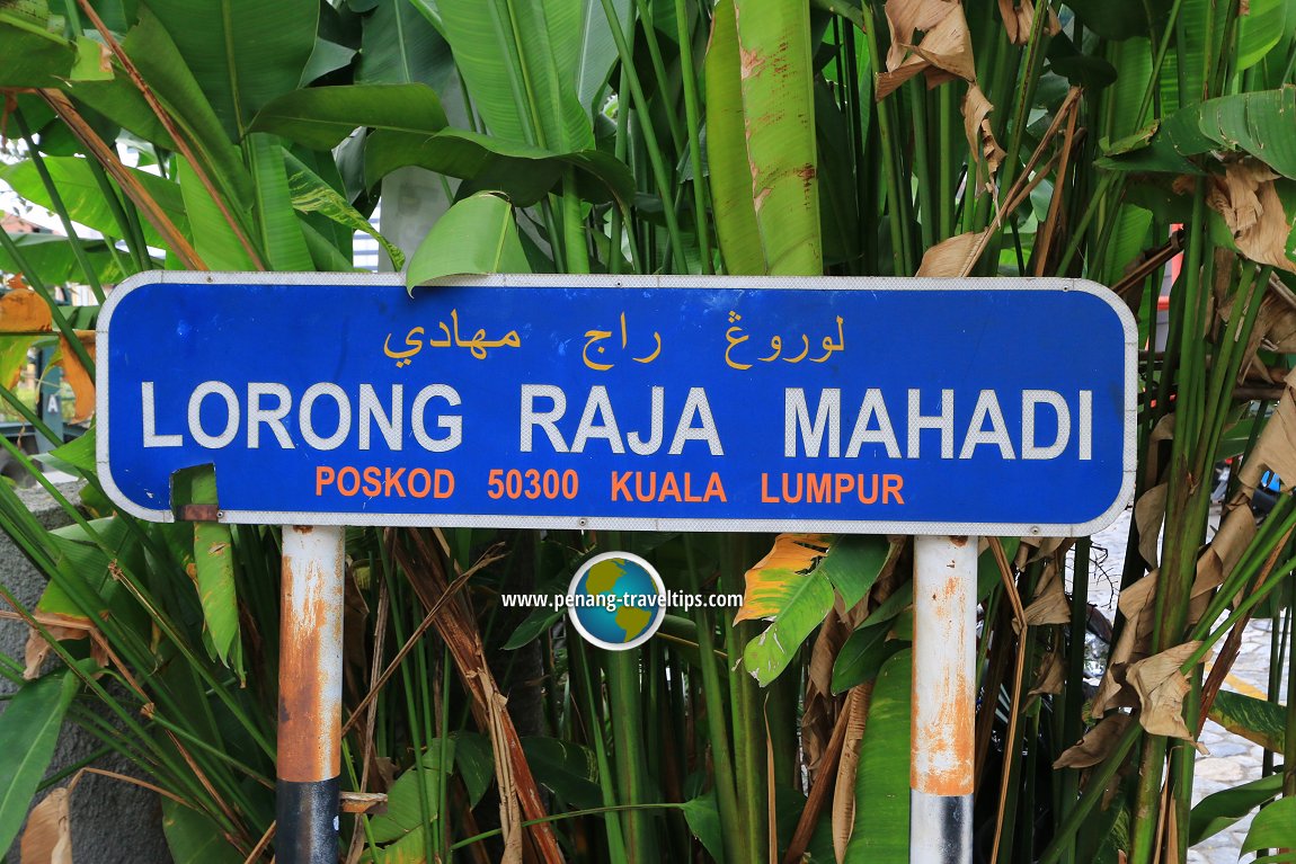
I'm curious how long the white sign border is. 1.02 m.
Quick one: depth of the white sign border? 1.38 m.
